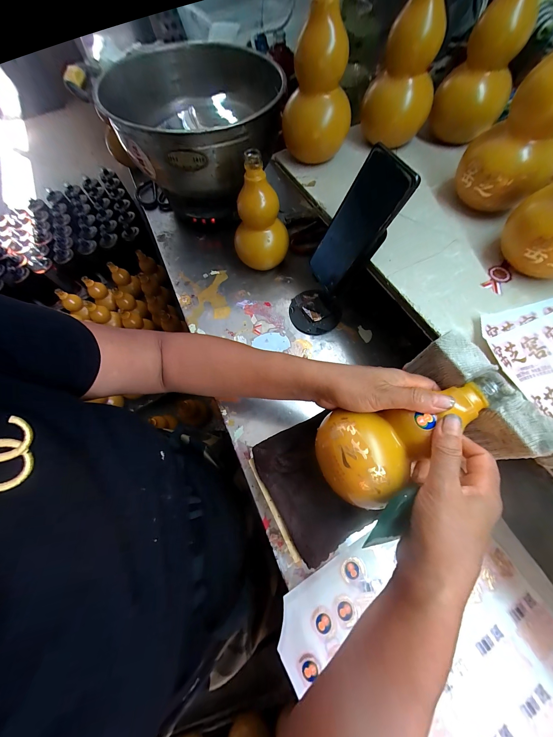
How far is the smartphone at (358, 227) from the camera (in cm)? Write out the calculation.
Edges: (401, 159), (320, 285)
Actual size across the view: about 19.4 cm
Size in pixels = sqrt((401 - 320)^2 + (285 - 159)^2) = 150 px
Focal length: about 250 px
Depth = focal length * actual size / size in pixels = 250 * 19.4 / 150 = 32.3 cm
